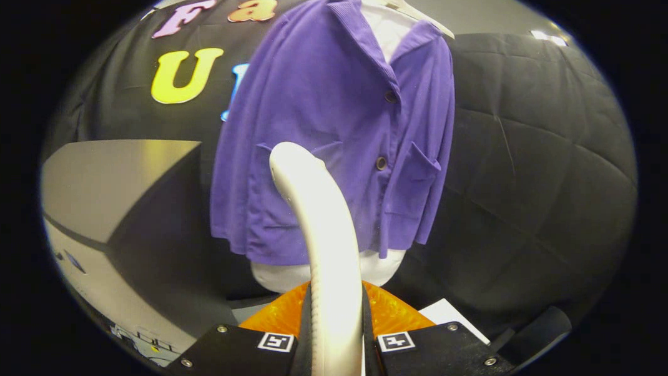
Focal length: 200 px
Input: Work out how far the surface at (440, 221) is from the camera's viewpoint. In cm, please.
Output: About 59.7 cm.
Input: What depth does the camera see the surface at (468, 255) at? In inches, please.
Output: 19.9 in.
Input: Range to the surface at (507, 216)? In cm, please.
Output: Close to 40.5 cm.
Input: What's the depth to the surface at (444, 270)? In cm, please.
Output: Looks like 57.9 cm.
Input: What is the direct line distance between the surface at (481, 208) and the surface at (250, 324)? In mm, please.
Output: About 615 mm, straight-line.
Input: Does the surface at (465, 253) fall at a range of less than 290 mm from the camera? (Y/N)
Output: N.
